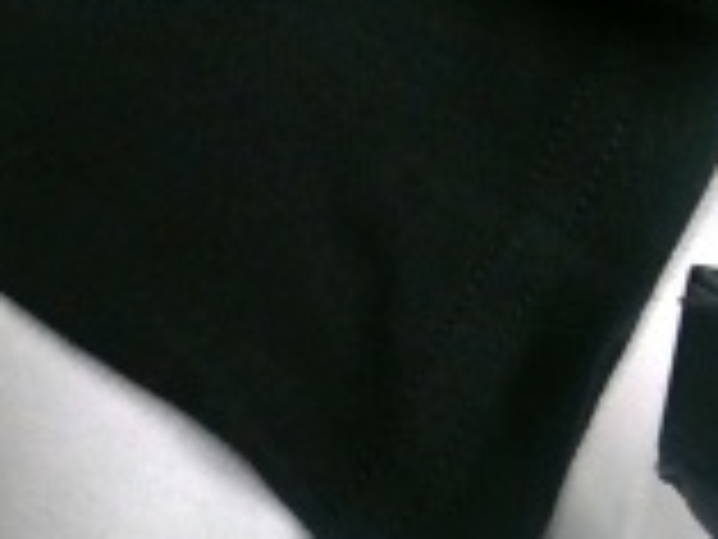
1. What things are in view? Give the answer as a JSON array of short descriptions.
["large black fabric with stitched lines", "dark object at the right edge", "white surface"]
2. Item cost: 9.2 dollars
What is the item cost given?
9.2 dollars
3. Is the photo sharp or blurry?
Blurry, with soft detail
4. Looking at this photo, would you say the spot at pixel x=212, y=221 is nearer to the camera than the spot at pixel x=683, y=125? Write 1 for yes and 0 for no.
1
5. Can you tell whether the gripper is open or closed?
No, it can't be clearly made out
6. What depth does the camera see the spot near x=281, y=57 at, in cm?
12.7 cm
